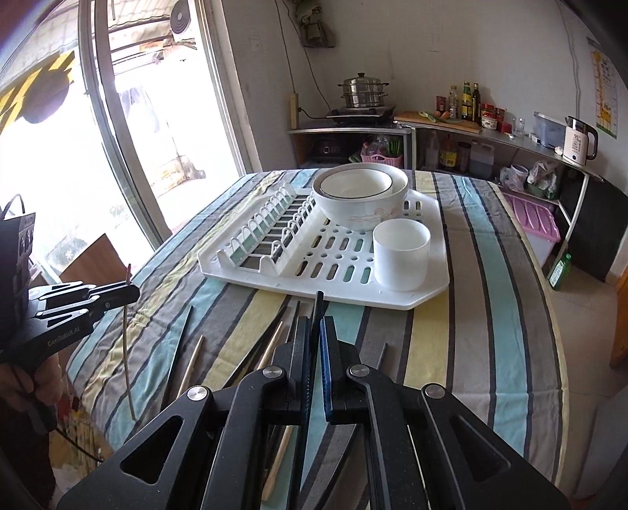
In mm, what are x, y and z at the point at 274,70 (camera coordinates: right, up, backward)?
(-216, 1111, -1049)

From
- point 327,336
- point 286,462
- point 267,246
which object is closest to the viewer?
point 327,336

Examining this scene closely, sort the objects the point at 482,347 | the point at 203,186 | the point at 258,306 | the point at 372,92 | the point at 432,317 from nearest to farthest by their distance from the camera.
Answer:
the point at 482,347
the point at 432,317
the point at 258,306
the point at 372,92
the point at 203,186

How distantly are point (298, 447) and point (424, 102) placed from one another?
1696mm

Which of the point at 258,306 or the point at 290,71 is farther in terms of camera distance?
the point at 290,71

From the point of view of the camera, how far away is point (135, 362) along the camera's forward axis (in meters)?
0.256

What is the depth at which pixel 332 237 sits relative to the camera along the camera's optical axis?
0.388m

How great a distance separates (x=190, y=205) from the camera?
8.265ft

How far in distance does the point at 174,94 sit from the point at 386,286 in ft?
8.695

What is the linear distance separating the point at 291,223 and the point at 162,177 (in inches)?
140.74

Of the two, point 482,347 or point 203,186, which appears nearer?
point 482,347

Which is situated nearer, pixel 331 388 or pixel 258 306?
pixel 331 388

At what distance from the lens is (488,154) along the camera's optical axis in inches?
40.50

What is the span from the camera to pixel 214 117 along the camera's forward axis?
44.01 inches

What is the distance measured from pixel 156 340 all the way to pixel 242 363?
0.151 m

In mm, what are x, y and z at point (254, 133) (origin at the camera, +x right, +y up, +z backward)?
(-311, 696, -1140)

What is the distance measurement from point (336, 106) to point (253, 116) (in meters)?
0.720

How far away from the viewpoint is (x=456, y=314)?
9.61 inches

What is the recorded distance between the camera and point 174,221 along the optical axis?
7.674 feet

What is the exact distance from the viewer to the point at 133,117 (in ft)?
5.012

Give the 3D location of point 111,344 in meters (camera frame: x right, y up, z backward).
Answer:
(-0.337, -0.136, -0.284)

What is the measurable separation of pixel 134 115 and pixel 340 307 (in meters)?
2.612

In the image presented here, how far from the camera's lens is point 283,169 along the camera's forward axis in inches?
55.59
